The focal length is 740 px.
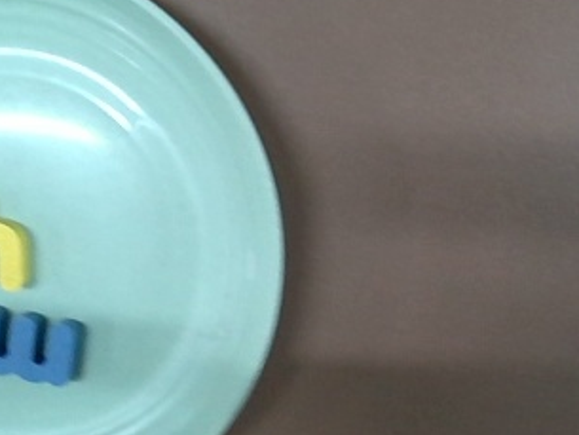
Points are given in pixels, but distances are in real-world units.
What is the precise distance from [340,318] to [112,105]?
0.361 feet

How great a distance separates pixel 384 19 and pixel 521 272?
0.102 metres

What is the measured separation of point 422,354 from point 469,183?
2.55 inches

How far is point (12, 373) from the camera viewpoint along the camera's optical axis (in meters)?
0.264

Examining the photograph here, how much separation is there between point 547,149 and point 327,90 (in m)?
0.080

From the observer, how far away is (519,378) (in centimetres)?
27.0

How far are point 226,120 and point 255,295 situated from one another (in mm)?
59

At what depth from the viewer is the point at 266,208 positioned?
240 millimetres

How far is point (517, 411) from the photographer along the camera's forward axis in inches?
10.68

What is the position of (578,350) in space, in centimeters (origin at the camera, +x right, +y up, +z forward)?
(10.7, -4.9, 26.8)

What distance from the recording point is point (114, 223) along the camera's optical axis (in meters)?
0.261

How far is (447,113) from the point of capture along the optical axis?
0.259 meters

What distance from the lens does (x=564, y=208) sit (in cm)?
26.1

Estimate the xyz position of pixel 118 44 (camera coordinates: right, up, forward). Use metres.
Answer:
(-0.056, 0.057, 0.247)

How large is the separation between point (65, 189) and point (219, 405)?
0.305ft

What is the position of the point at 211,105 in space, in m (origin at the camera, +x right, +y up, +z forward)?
(-0.025, 0.036, 0.241)

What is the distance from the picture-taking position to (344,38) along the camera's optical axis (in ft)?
0.841

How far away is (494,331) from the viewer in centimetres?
26.8

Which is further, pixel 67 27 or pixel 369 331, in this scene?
pixel 369 331

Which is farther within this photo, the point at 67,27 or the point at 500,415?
the point at 500,415
